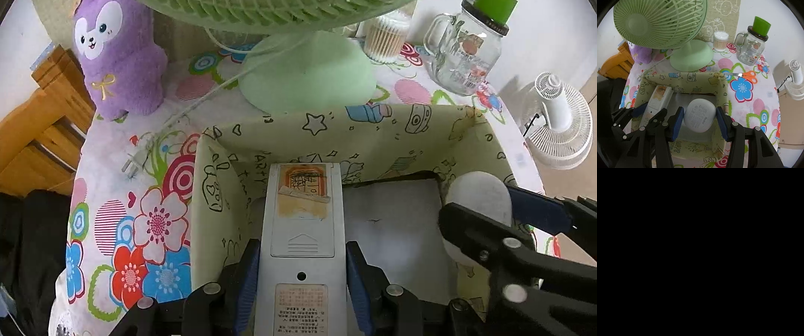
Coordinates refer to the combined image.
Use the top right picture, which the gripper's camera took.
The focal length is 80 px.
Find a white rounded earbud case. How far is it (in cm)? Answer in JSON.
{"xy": [700, 117], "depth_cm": 10.7}
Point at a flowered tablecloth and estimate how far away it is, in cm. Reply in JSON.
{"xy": [743, 90], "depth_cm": 22.5}
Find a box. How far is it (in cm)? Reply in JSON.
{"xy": [682, 77], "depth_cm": 15.1}
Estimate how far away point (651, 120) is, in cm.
10.8
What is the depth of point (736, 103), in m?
0.213
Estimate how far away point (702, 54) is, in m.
0.270
